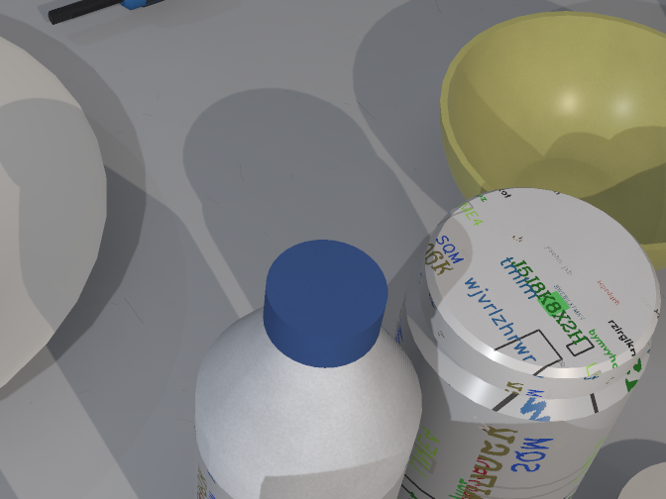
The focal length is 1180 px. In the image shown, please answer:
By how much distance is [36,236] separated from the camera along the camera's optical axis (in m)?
0.478

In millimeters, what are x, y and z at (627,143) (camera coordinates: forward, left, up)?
(548, -136, 49)

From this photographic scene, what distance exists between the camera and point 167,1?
59.3cm

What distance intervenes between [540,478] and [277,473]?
0.098 m

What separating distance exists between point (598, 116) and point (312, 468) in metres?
0.302

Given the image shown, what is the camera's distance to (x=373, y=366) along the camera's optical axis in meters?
0.303

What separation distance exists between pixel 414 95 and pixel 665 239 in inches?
5.42

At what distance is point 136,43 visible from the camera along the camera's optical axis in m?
0.572

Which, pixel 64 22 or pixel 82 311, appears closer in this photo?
pixel 82 311

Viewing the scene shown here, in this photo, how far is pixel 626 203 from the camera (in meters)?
0.534

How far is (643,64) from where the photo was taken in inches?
21.20

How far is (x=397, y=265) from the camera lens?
0.504 meters

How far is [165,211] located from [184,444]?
11.3cm

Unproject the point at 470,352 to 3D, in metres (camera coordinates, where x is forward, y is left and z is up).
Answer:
(0.329, -0.038, -0.029)

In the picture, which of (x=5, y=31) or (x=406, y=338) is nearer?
(x=406, y=338)

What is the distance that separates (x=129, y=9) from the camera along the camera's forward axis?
58.3cm
